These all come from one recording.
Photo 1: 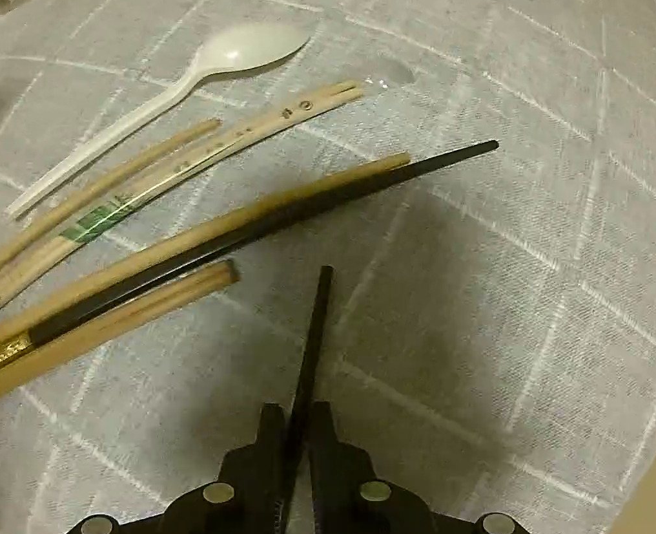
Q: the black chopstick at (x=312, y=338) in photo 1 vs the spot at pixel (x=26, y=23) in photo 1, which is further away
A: the spot at pixel (x=26, y=23) in photo 1
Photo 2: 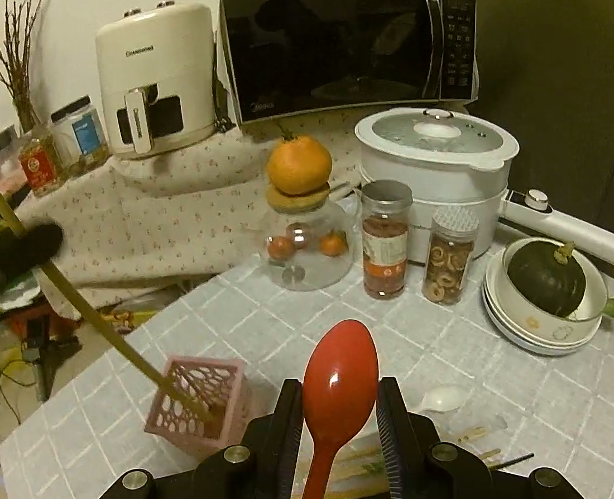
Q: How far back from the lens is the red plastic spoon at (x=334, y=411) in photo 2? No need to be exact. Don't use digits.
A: eleven centimetres
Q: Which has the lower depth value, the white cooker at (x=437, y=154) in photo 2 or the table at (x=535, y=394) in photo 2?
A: the table
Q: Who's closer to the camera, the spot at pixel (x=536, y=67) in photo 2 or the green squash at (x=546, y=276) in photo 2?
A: the green squash at (x=546, y=276) in photo 2
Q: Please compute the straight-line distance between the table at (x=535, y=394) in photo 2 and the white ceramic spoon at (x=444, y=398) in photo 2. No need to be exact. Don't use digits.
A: eleven centimetres
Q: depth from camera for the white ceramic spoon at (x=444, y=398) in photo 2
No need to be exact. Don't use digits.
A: thirty-one centimetres
